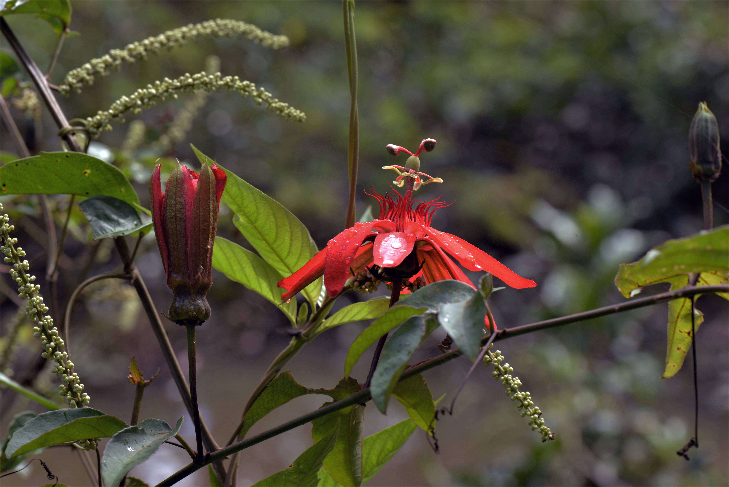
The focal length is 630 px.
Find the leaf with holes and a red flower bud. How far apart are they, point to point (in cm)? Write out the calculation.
Leaf with holes: at (270, 229), depth ≈ 22.3 cm
Red flower bud: at (187, 236), depth ≈ 17.9 cm
Difference in the image plane ≈ 1.7 cm
Depth difference = 22.3 − 17.9 = 4.4 cm
Distance = √(difference in the image plane² + depth difference²) = √(1.7² + 4.4²) = 4.7 cm
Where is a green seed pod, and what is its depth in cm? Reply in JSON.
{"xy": [704, 145], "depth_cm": 20.0}
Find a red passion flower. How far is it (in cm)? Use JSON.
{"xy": [399, 243], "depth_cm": 18.6}
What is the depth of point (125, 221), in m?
0.224
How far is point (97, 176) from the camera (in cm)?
21.7
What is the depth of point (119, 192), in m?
0.223
